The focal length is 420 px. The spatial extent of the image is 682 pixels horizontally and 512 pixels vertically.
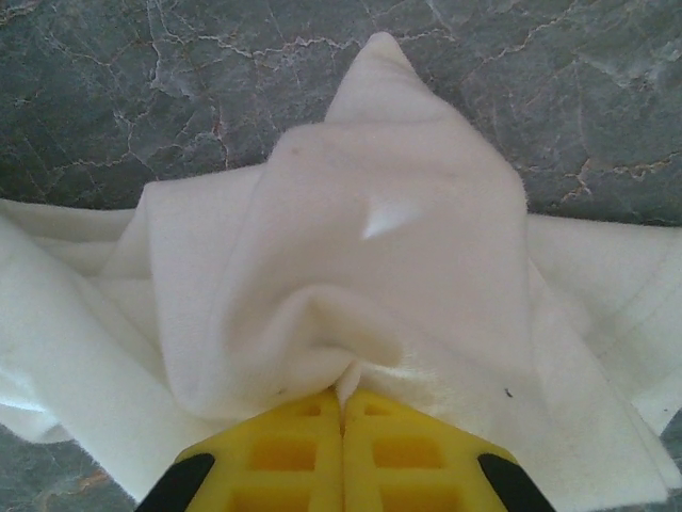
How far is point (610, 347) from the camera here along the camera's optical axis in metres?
0.120

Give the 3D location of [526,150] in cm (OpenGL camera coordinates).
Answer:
(5.2, 2.9, -11.8)

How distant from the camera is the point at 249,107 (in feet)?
0.415

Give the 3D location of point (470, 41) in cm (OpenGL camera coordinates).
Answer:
(3.4, 5.7, -11.2)

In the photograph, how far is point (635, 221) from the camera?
0.392ft

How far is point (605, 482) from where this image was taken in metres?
0.100

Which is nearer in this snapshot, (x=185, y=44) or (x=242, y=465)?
(x=242, y=465)

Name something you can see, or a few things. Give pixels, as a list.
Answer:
- cream-white t-shirt (352, 245)

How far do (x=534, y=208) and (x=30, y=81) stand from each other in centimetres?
16.5

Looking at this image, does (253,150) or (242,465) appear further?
(253,150)

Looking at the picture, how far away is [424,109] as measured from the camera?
0.102 meters

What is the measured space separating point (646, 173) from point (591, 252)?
27 mm

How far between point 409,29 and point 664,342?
4.43 inches

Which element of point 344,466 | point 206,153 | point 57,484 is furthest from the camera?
point 57,484

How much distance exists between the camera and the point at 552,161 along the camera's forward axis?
0.387 ft

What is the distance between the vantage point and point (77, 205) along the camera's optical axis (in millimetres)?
146

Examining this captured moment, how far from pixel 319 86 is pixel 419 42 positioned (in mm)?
31

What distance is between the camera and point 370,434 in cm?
7.0
